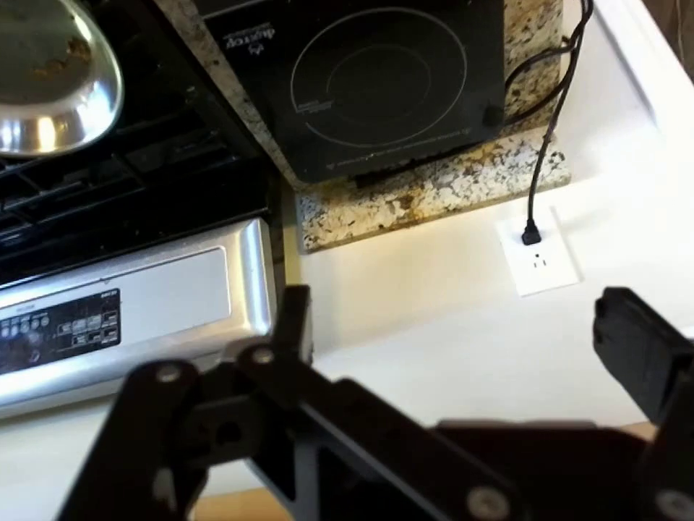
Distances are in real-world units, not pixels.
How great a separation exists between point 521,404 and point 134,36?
60.3 cm

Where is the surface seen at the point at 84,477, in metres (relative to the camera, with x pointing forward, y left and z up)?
(0.083, 0.041, -0.034)

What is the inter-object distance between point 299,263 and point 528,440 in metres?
0.773

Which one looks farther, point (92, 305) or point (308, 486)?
point (92, 305)

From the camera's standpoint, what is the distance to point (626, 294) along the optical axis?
15.0 centimetres

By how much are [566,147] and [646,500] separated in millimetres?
829

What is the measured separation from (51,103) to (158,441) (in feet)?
1.832

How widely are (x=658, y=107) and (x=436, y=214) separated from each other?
377 mm

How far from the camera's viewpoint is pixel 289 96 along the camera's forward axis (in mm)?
582

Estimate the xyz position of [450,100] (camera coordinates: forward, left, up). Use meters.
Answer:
(0.631, -0.124, 0.191)

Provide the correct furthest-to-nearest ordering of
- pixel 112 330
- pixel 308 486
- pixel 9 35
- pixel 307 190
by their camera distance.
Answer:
1. pixel 307 190
2. pixel 112 330
3. pixel 9 35
4. pixel 308 486

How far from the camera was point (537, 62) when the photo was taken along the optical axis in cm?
63.6

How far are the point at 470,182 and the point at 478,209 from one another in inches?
1.76

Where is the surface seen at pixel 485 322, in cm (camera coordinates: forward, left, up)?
(72.5, -19.0, -8.5)

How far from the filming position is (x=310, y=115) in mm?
614

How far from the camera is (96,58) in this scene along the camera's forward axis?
0.492m

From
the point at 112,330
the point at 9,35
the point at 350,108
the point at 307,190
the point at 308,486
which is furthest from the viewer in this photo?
the point at 307,190

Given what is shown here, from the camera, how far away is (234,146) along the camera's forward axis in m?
0.683

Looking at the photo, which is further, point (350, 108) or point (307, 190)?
point (307, 190)

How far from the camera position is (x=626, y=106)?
82.0 cm

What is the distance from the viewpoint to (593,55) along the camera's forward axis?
87.8 centimetres

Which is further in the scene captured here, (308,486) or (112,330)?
(112,330)

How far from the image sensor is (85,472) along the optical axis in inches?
3.32
